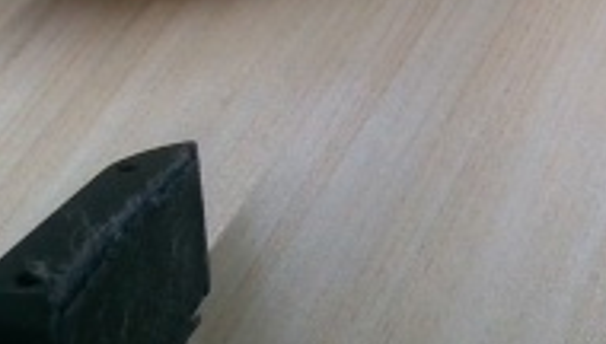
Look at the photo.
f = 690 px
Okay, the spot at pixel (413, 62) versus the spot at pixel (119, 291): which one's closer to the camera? spot at pixel (119, 291)
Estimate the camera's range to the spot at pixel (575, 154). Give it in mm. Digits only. 109
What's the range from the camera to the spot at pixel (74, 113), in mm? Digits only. 125
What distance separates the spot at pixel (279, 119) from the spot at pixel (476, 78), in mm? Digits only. 35
